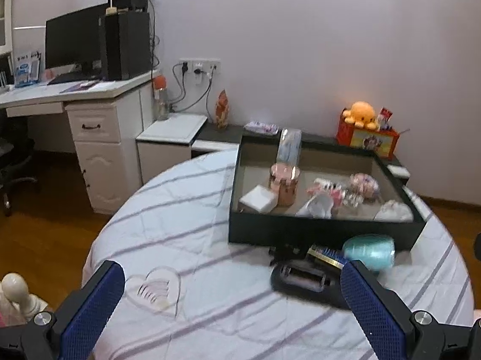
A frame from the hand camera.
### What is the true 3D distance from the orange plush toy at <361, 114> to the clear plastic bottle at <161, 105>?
Approximately 112 cm

